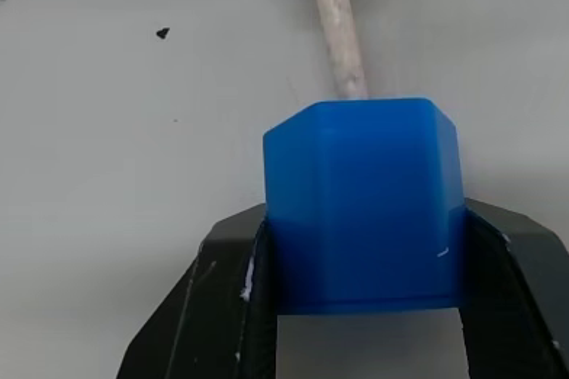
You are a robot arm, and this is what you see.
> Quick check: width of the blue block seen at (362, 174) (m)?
About 0.030 m across.
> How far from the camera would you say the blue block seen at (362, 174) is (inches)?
Looks like 3.1 in.
